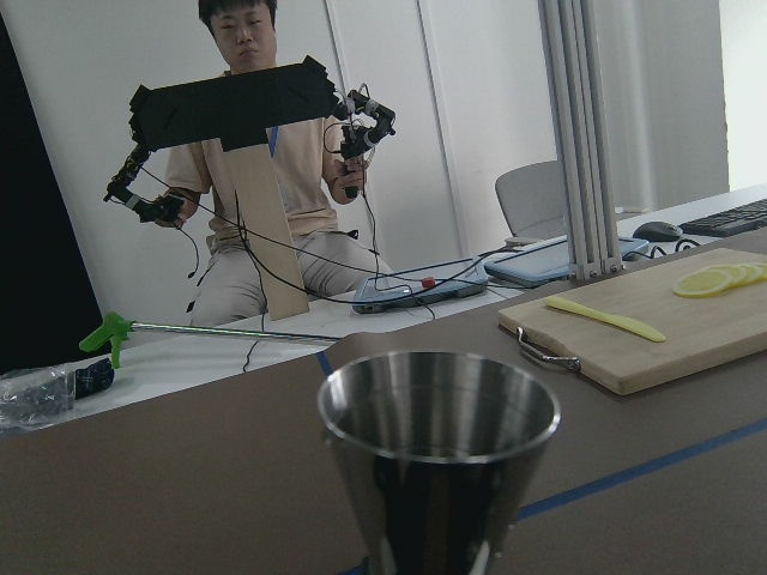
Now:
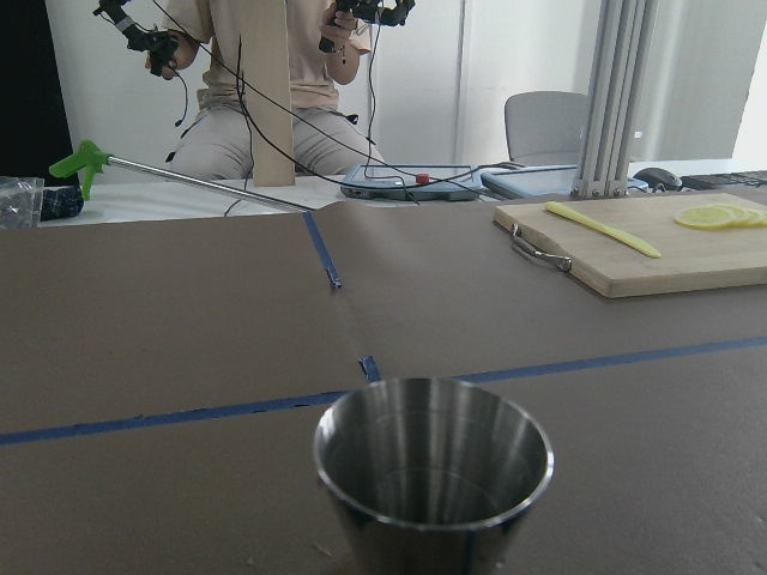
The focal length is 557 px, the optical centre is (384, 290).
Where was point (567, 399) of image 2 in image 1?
[597, 528]
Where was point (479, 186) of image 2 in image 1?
[485, 277]
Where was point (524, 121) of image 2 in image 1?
[517, 197]
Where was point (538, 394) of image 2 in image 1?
[568, 528]
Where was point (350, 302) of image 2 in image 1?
hidden
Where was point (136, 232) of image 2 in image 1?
[162, 409]
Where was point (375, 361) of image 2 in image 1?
hidden
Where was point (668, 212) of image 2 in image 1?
[666, 284]
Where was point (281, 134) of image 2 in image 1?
[287, 268]
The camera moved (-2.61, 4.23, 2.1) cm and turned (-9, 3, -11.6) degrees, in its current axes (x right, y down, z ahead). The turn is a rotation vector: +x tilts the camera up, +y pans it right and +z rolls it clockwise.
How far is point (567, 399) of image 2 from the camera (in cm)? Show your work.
Same point in image 1: (597, 528)
Lens distortion: small
Without the rotation = (597, 528) rotated by (9, -3, 11.6) degrees = (514, 460)
Parallax in y = 460 - 399 = 61 px
Pixels from centre = 460 - 290 = 170 px
Depth = (focal length × move down - pixels from centre × move ahead) / parallax = (557 × 4.23 - 170 × 2.1) / 61 = (2356.11 - 357) / 61 = 1999.11 / 61 = 32.8 cm
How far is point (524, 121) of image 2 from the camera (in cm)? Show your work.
Same point in image 1: (517, 197)
Lens distortion: small
Without the rotation = (517, 197) rotated by (9, -3, 11.6) degrees = (516, 133)
Parallax in y = 133 - 121 = 12 px
Pixels from centre = 133 - 290 = -157 px
Depth = (focal length × move down - pixels from centre × move ahead) / parallax = (557 × 4.23 - (-157) × 2.1) / 12 = (2356.11 - (-329.7)) / 12 = 2685.81 / 12 = 223.8 cm
